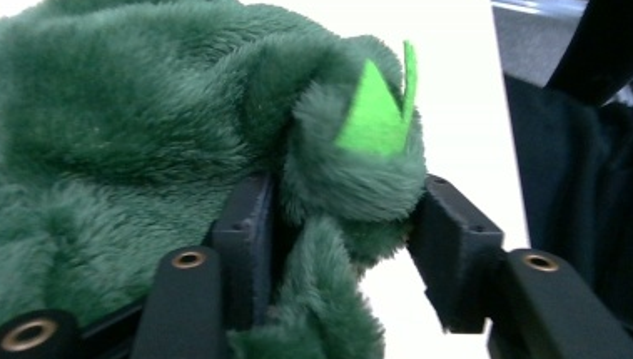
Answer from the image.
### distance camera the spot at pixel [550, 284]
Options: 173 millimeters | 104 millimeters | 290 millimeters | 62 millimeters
62 millimeters

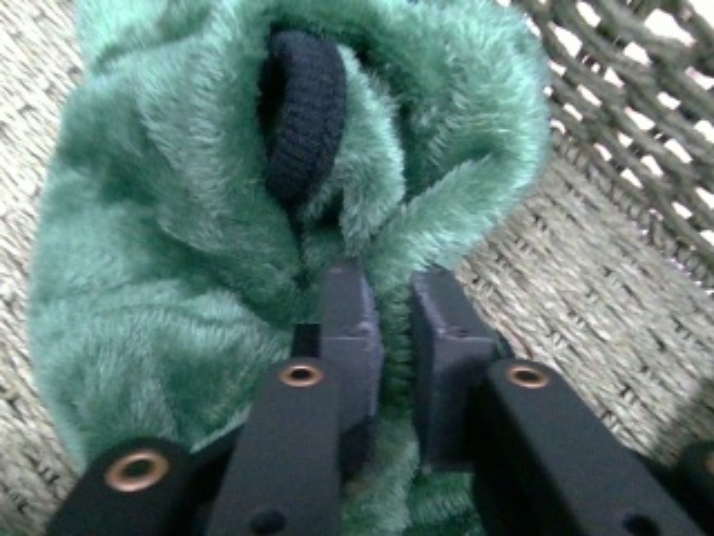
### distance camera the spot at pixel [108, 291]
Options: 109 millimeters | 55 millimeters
109 millimeters

